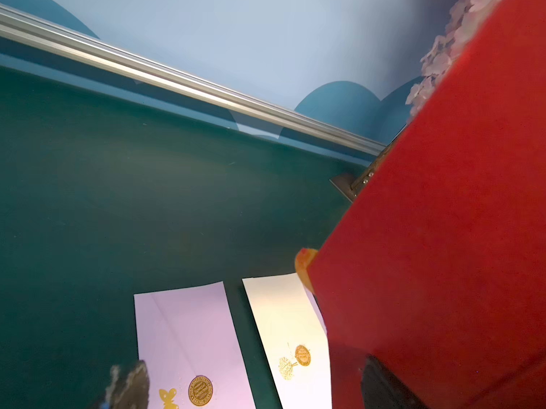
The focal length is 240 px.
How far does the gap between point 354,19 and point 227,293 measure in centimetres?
56.2

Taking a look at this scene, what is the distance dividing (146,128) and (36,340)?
343 mm

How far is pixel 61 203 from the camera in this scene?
278 mm

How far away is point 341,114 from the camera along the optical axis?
0.71 metres

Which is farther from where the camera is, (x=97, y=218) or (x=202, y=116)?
(x=202, y=116)

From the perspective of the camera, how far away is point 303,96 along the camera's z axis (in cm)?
62.7

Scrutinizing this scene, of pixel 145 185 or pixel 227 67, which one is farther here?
pixel 227 67

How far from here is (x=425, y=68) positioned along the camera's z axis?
53.9 cm

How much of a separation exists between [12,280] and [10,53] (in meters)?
0.36

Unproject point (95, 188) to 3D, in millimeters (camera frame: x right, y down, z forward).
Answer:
(-240, -19, 313)

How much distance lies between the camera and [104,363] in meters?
0.20

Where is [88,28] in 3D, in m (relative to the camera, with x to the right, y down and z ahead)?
(-0.301, -0.266, 0.395)

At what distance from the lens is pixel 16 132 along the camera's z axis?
0.31 meters

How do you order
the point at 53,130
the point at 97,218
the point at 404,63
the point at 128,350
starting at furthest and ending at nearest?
the point at 404,63 > the point at 53,130 > the point at 97,218 > the point at 128,350

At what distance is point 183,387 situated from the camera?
8.77 inches

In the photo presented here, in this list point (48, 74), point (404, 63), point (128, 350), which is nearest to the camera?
point (128, 350)

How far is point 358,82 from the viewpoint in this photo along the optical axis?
657 millimetres

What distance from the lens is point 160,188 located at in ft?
1.20

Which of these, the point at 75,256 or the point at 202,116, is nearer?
the point at 75,256

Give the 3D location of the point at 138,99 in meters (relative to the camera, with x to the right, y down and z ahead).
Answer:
(-0.265, -0.191, 0.474)

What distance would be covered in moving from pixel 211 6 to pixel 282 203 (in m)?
0.34

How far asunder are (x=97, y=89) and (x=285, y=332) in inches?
19.91

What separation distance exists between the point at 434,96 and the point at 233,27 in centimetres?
50.1
